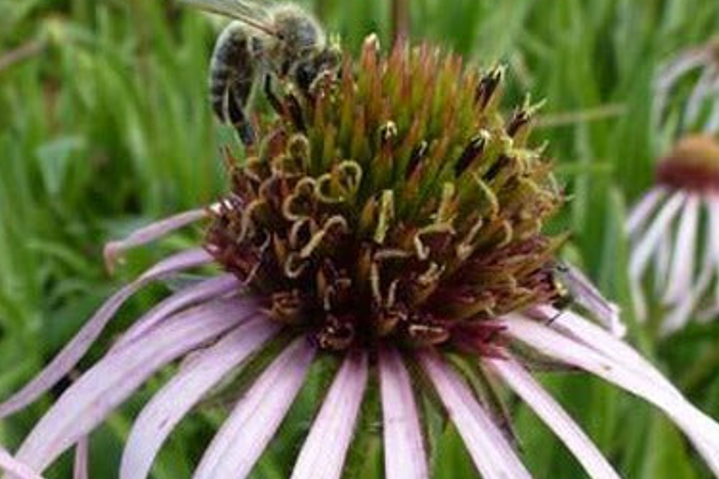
The spiky cone disc @ (x=392, y=207) appears at a camera distance of 10 inches.
Straight-line distance, the spiky cone disc @ (x=392, y=207) to the bee wing @ (x=227, y=8): 1 inch.
